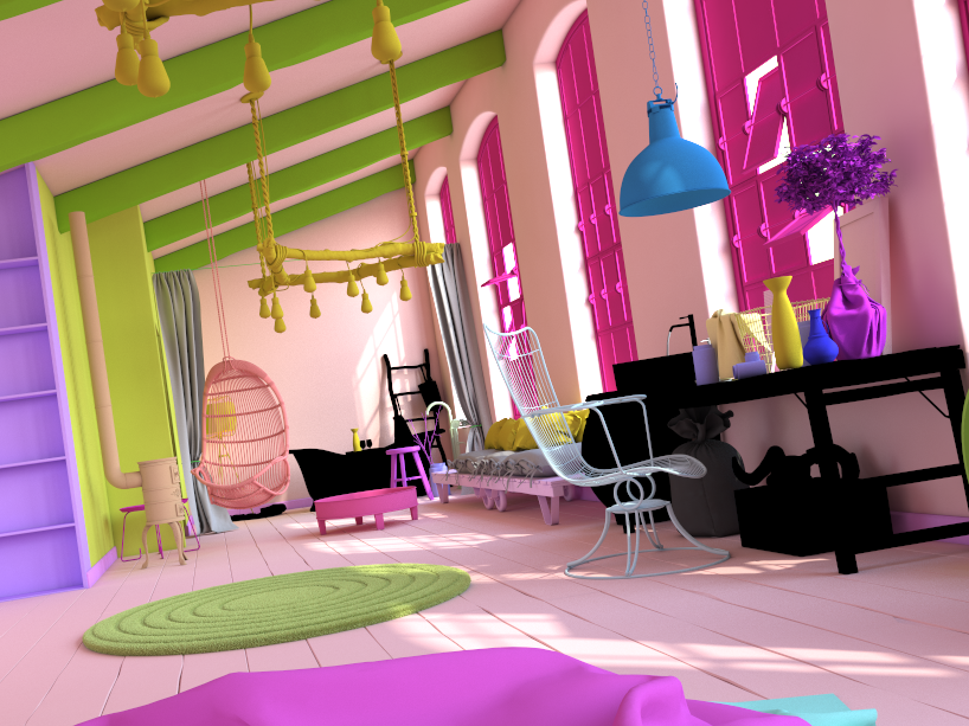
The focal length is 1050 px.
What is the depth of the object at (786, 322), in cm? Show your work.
Edges: (776, 277), (790, 368)
Real span ≈ 39.0 cm
Apparent span = √((790 - 776)² + (368 - 277)²) = 92 px
Distance = focal length × real span / apparent span = 1050 × 39.0 / 92 = 445.1 cm
